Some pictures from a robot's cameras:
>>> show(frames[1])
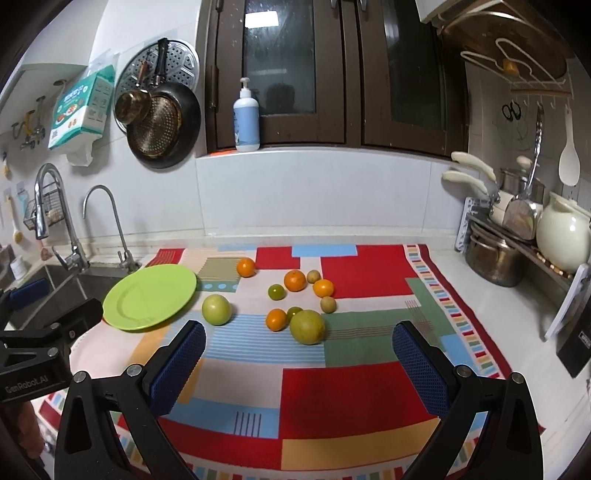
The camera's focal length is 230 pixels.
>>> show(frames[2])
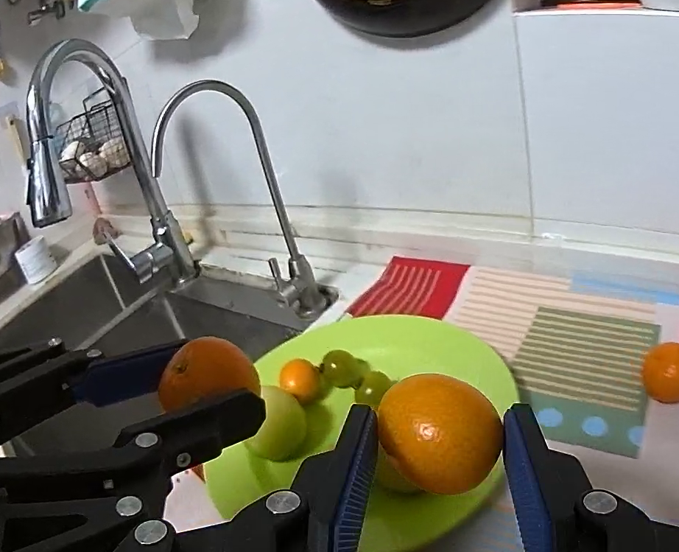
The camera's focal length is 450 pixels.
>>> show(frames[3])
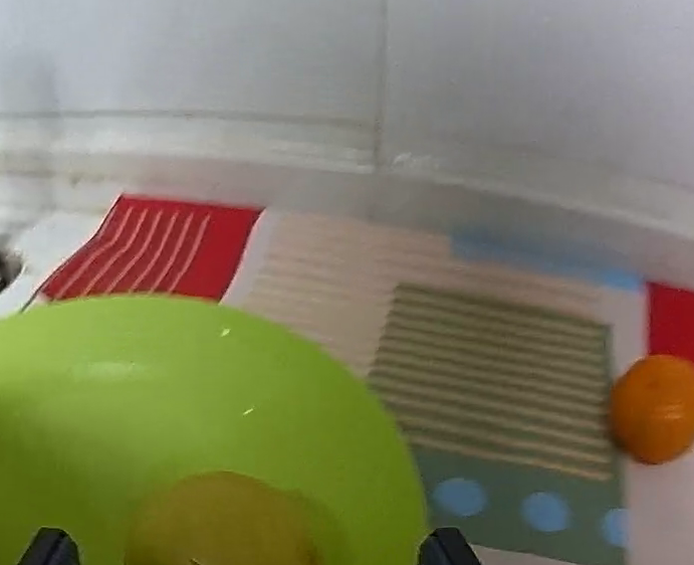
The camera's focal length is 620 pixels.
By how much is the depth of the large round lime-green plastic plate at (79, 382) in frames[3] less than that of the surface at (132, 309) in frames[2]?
41.8 cm.

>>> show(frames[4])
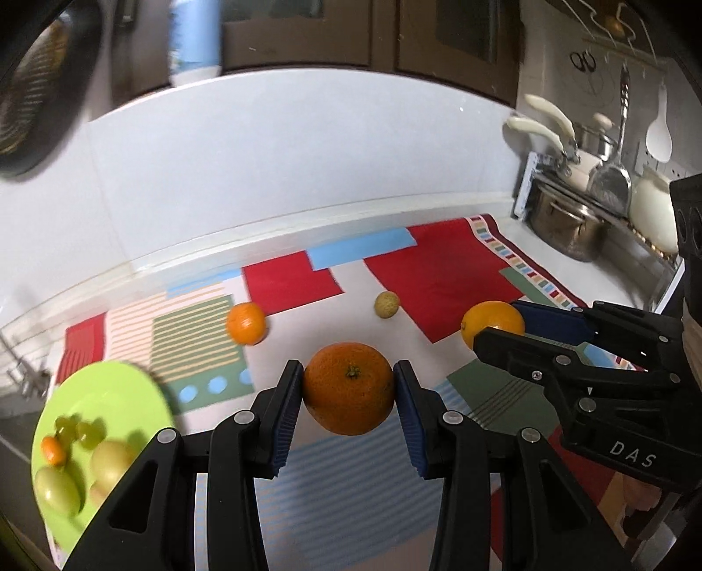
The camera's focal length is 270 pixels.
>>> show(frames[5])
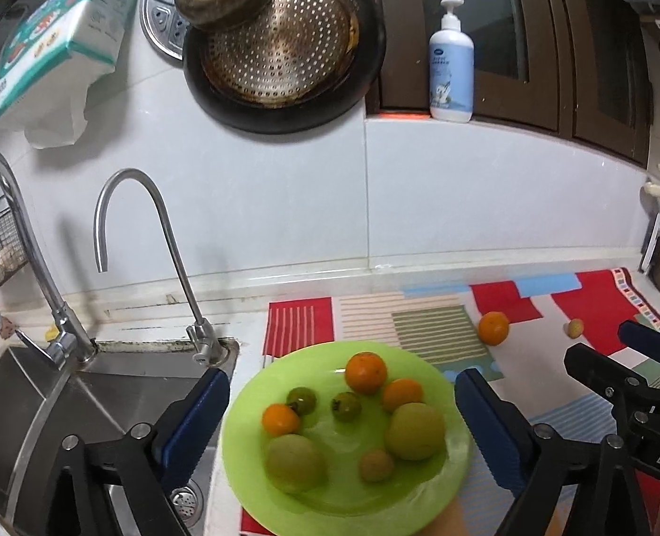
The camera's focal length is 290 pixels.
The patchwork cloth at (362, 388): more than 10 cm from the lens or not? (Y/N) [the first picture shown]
Y.

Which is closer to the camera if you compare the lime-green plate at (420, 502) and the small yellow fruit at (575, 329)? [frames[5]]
The lime-green plate.

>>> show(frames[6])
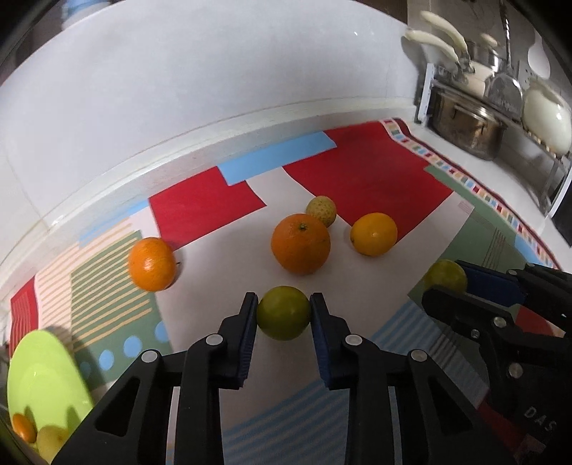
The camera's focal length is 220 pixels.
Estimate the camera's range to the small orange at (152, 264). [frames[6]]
13.1 cm.

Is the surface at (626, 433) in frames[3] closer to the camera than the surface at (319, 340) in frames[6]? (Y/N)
N.

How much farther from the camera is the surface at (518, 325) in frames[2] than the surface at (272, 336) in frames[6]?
24.5 cm.

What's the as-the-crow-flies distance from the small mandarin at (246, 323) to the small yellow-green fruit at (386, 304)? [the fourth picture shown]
13.6 cm.

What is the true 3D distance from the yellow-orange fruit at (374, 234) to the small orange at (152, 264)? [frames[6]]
15.7 cm.

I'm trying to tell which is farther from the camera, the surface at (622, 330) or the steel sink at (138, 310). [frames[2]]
The steel sink at (138, 310).

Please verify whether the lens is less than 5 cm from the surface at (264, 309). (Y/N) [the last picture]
N.

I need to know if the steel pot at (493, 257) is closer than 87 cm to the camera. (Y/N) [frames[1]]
Y.

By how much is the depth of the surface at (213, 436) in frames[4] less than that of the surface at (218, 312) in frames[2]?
49.4 cm.

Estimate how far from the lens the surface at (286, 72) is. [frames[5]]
24.4 cm.

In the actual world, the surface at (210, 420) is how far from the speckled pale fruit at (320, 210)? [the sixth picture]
15.8 cm.

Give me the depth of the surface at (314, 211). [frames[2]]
55.9 cm.

